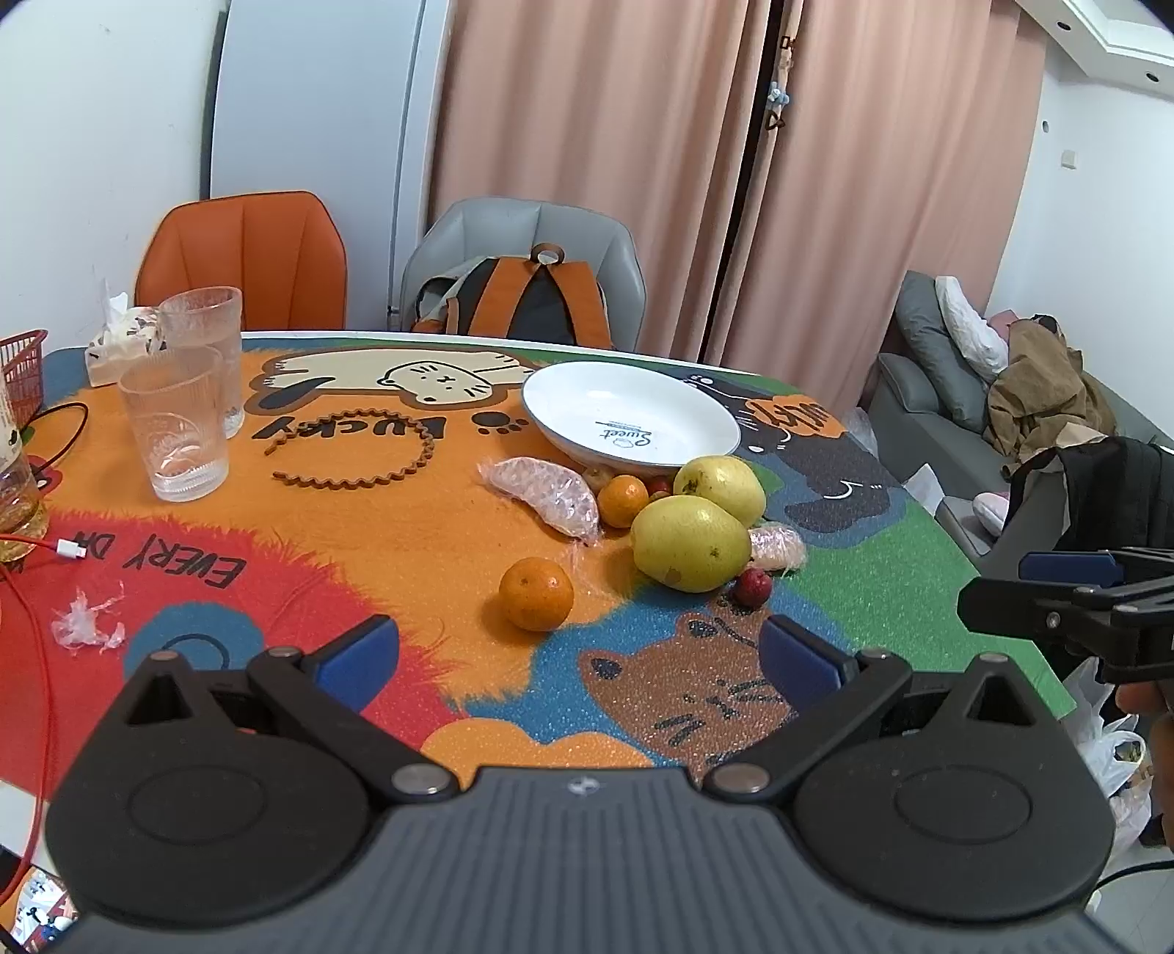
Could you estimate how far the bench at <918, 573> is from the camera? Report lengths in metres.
0.42m from the camera.

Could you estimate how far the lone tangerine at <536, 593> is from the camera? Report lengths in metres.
0.30m from the camera.

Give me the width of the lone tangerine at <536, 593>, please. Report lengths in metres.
Probably around 0.04m.

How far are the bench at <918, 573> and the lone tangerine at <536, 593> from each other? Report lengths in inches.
I'd say 14in.

